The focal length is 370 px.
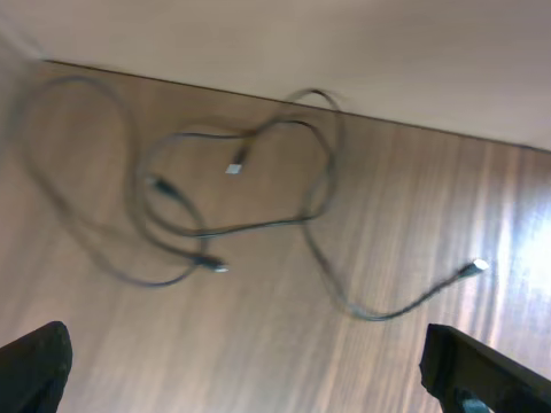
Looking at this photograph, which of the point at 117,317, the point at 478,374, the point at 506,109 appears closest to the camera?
the point at 478,374

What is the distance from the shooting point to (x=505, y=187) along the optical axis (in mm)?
412

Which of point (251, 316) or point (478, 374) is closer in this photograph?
point (478, 374)

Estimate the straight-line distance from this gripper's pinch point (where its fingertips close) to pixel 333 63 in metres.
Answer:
0.32

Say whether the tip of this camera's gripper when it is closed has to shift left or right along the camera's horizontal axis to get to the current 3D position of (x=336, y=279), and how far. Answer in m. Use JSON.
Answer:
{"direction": "right", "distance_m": 0.072}

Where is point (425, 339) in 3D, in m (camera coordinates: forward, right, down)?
(0.400, 0.157, 0.139)

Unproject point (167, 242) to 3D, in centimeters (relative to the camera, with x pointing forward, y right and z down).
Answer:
(44.4, -13.2, 4.4)

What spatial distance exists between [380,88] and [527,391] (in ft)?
1.16

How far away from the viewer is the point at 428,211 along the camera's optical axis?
416mm

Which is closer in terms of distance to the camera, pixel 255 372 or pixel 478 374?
pixel 478 374

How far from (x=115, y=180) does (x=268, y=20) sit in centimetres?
28.2

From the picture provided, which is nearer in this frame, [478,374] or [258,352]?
[478,374]

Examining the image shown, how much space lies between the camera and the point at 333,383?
0.39 meters

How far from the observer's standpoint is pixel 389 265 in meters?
0.41

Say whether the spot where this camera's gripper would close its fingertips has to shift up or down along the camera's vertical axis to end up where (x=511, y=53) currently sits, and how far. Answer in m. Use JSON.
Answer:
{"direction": "up", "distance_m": 0.150}

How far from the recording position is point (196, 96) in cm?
48.2

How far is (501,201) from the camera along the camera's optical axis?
0.41m

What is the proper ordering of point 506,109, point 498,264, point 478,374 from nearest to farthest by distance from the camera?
point 478,374 < point 506,109 < point 498,264

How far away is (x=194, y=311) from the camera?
1.386 feet

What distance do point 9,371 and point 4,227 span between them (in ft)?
1.70

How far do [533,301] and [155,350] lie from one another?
402mm

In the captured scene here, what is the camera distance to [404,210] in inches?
16.51

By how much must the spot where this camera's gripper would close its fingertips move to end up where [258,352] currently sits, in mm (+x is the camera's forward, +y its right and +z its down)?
(310, -12, 125)

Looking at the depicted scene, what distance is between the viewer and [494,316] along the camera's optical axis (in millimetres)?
386

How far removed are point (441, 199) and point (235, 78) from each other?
0.887 feet

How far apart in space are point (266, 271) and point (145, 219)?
0.543 feet

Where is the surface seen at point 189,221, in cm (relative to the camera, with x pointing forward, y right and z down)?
(44.6, -10.4, 1.9)
